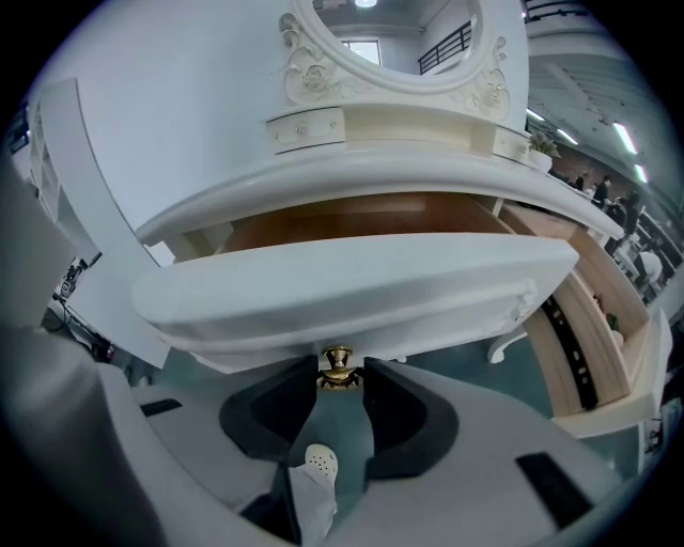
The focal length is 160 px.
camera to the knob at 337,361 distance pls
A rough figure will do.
10 centimeters.
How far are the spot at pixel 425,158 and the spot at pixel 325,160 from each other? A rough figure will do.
7 centimeters.
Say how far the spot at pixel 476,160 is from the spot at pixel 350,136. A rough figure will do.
33 centimeters.
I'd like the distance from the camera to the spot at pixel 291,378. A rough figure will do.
7 centimeters.
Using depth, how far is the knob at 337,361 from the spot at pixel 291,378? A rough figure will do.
4 centimeters.
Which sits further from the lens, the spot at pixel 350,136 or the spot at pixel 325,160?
The spot at pixel 350,136.
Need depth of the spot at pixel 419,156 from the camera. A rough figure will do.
10 centimeters.
